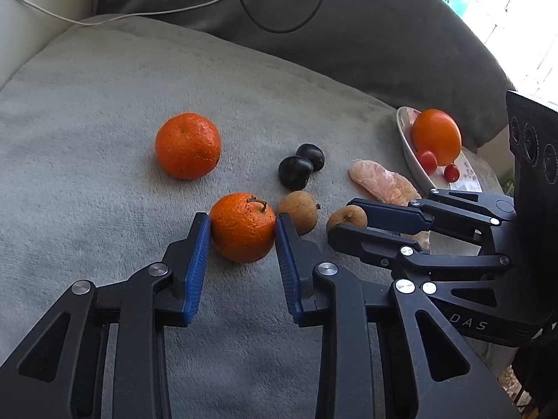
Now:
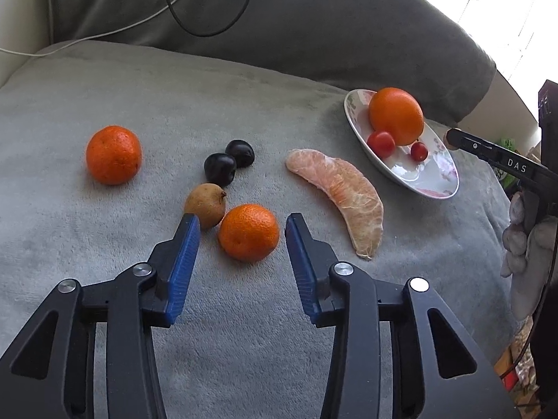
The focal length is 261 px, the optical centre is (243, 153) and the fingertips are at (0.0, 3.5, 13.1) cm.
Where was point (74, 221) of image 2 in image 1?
[140, 218]
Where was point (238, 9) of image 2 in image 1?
[309, 11]
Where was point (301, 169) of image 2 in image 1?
[365, 180]
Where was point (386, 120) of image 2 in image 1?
[429, 140]
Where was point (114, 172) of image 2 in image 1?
[194, 166]
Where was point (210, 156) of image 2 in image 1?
[287, 158]
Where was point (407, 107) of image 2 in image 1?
[450, 130]
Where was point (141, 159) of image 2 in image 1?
[220, 154]
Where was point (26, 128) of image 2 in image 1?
[73, 101]
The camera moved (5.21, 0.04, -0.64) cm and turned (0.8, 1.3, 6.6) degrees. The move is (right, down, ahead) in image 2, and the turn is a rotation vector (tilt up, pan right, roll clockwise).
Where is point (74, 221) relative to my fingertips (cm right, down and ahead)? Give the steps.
In image 1: (140, 218)
Lens distortion: too large to triangulate
Depth by eye: about 13.5 cm
Right of the camera: about -10.6 cm
Down from the camera: about 4.3 cm
Offset = (right, down, depth) - fingertips = (-10.6, 4.3, 13.5) - (0.0, 3.5, 13.1) = (-10.6, 0.8, 0.4) cm
If I closed now, would that point be between the fingertips? no
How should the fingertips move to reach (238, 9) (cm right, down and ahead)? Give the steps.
In image 1: (309, 11)
Lens distortion: too large to triangulate
Depth by eye: about 29.2 cm
Right of the camera: about -0.6 cm
Down from the camera: about -17.9 cm
Offset = (right, down, depth) - fingertips = (-0.6, -17.9, 29.2) - (0.0, 3.5, 13.1) = (-0.6, -21.4, 16.1) cm
If I closed now, would that point be between the fingertips? no
